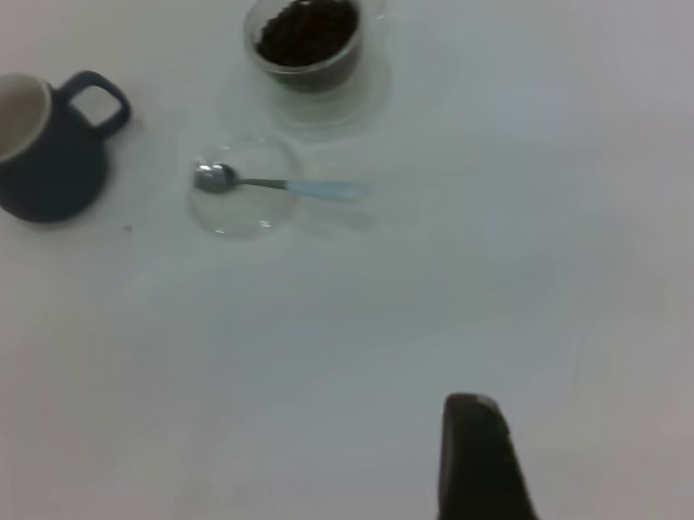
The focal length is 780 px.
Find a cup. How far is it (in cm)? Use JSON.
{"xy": [30, 152], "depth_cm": 53.0}
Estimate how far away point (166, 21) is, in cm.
67.7
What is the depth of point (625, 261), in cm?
48.7
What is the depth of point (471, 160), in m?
0.55
